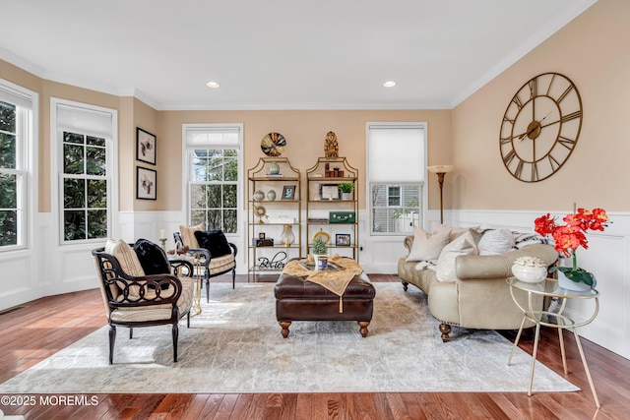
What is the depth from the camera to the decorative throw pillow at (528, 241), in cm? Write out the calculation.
Opposite edges: (514, 240), (549, 240)
Physical size parallel to the image plane ≈ 33.6 cm
Size in pixels = 549 − 514 = 35 px
Focal length ≈ 290 px
Distance = focal length × physical size ÷ size in pixels = 290 × 33.6 ÷ 35 = 278.4 cm
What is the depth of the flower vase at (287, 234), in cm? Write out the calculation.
Opposite edges: (287, 223), (287, 247)
Physical size parallel to the image plane ≈ 38.9 cm
Size in pixels = 247 − 223 = 24 px
Distance = focal length × physical size ÷ size in pixels = 290 × 38.9 ÷ 24 = 470.0 cm
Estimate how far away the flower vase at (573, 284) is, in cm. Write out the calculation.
Opposite edges: (557, 273), (591, 289)
Physical size parallel to the image plane ≈ 23.7 cm
Size in pixels = √((591 − 557)² + (289 − 273)²) = 38 px
Distance = focal length × physical size ÷ size in pixels = 290 × 23.7 ÷ 38 = 180.9 cm
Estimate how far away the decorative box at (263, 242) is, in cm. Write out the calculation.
Opposite edges: (252, 242), (273, 242)
Physical size parallel to the image plane ≈ 34.9 cm
Size in pixels = 273 − 252 = 21 px
Distance = focal length × physical size ÷ size in pixels = 290 × 34.9 ÷ 21 = 482.0 cm
